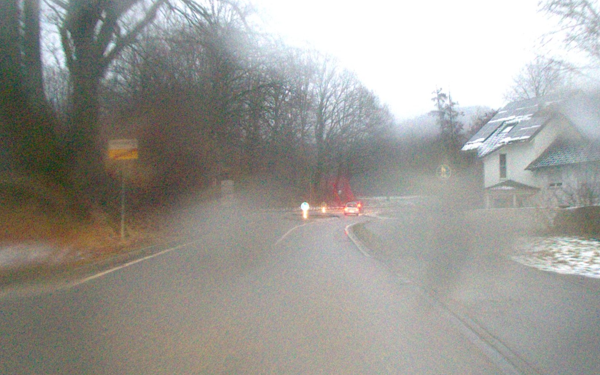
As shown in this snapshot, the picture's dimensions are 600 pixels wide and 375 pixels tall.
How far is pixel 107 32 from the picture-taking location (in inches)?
771

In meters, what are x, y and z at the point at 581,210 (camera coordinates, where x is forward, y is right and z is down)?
(26.32, 10.62, 0.82)

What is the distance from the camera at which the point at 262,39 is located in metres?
17.9

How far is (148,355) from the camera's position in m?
6.97

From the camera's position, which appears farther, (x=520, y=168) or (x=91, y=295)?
(x=520, y=168)

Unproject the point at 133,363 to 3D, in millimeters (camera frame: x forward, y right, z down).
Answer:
(6559, -1542, 1563)

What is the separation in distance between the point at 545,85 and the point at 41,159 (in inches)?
690

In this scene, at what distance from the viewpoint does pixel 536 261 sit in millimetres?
17058

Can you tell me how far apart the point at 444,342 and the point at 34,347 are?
429 cm

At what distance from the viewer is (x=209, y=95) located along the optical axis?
53.1 m

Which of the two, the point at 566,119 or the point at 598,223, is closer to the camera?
the point at 598,223

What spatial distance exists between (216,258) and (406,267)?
17.3ft

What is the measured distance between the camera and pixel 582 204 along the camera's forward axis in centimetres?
2487

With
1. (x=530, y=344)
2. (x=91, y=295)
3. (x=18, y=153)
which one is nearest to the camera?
(x=530, y=344)

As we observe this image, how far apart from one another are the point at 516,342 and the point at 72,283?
7.94 meters

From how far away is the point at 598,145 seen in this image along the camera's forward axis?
28794 millimetres

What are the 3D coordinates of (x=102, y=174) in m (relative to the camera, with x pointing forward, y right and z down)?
(20.51, -5.70, -0.36)

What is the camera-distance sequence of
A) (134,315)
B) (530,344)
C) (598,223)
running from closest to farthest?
(530,344), (134,315), (598,223)

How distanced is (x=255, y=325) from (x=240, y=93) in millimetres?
54192

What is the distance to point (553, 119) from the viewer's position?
59.3 metres

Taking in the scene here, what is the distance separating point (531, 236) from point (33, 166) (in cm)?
1625

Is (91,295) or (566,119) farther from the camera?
(566,119)

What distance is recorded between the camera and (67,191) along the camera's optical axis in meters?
17.9
